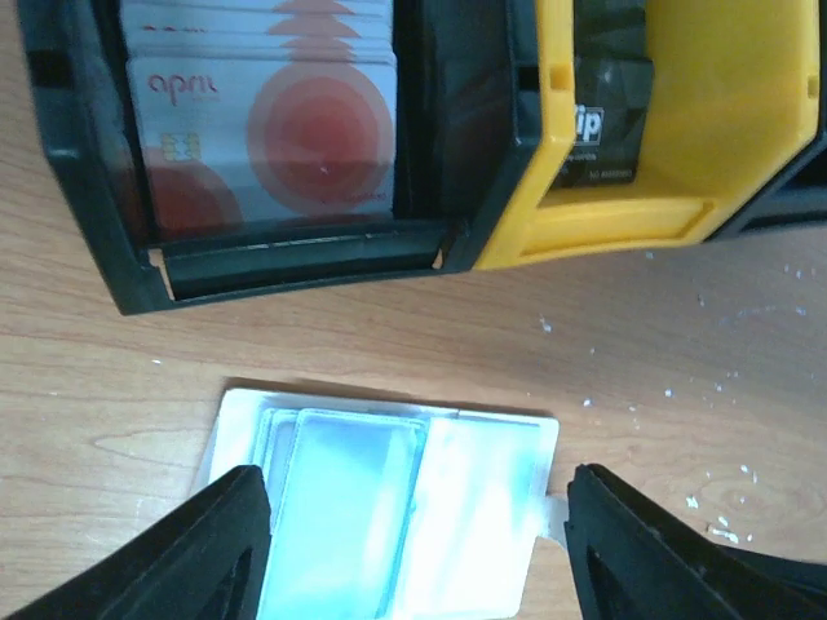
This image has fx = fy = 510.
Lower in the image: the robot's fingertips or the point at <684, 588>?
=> the point at <684, 588>
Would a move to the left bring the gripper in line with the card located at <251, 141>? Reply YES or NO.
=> YES
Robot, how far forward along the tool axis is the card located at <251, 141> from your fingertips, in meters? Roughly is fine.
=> 0.11
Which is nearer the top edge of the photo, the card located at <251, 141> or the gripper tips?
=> the card located at <251, 141>
